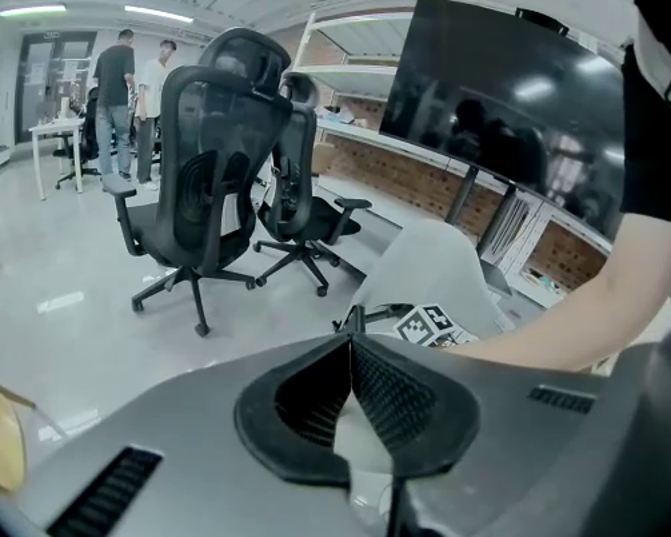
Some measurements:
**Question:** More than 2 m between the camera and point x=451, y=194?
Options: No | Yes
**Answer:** No

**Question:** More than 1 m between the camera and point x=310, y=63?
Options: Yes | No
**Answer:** Yes

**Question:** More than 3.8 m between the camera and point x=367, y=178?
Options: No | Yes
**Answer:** No

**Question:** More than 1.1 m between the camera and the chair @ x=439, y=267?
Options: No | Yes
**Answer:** No

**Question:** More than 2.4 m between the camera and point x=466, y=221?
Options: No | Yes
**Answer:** No

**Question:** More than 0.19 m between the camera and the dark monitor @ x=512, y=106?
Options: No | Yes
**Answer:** Yes

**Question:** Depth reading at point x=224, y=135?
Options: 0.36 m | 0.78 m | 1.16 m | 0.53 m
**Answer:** 0.53 m

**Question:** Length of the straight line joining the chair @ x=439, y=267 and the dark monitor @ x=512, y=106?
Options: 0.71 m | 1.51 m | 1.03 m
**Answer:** 0.71 m

